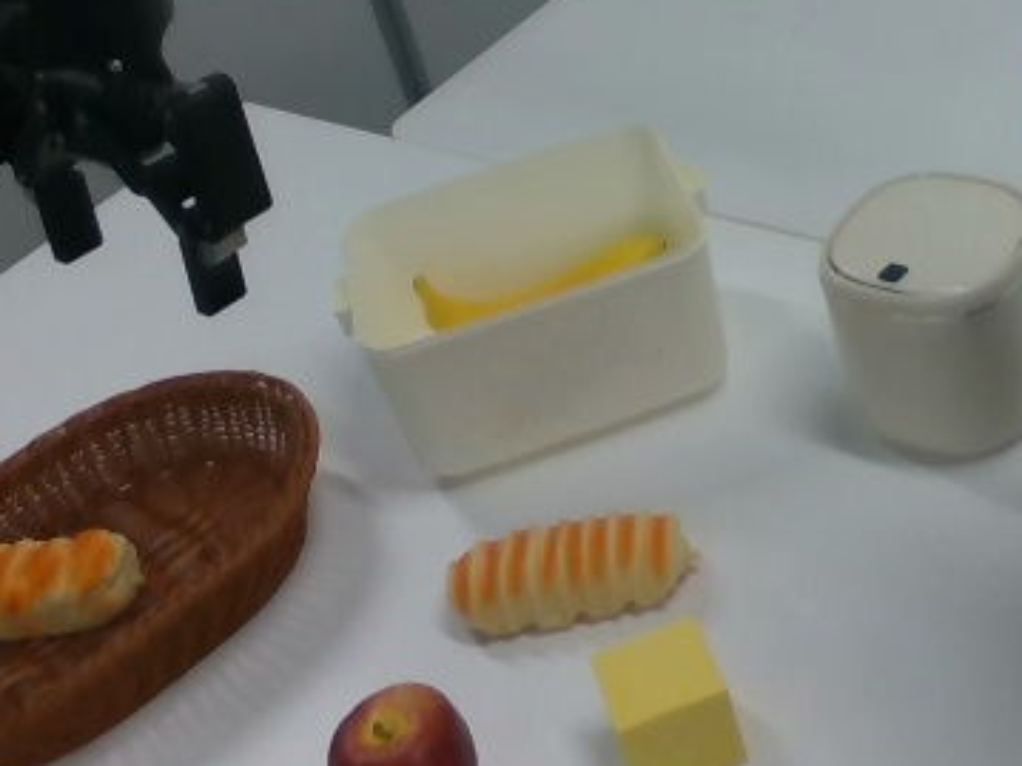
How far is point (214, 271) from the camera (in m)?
0.694
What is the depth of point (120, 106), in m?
0.669
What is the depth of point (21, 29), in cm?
64.2
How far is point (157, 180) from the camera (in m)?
0.678
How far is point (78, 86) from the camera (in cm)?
68.0
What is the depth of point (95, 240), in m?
0.764
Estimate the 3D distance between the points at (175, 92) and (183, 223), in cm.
5.5
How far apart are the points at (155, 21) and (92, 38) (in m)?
0.027
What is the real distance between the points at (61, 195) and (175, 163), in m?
0.090
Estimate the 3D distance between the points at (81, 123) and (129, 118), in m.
0.022
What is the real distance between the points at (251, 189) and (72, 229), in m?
0.124
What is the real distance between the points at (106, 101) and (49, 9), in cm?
4.8
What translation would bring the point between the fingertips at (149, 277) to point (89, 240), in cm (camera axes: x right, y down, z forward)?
-3.4, -1.5, 2.4
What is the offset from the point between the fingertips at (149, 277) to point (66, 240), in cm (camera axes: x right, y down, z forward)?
-4.0, -1.5, 1.4
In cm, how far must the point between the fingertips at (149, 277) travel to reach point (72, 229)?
4.6
